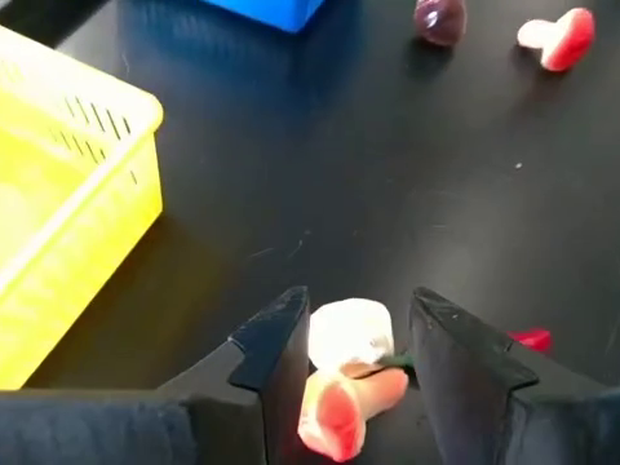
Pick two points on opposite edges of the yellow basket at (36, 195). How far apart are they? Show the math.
True span: about 10.8 cm
Edge pixels: (35, 43), (35, 367)
Span in pixels = 367 - 43 = 324 px
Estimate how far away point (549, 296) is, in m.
0.162
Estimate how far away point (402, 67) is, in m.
0.213
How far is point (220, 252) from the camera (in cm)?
16.5
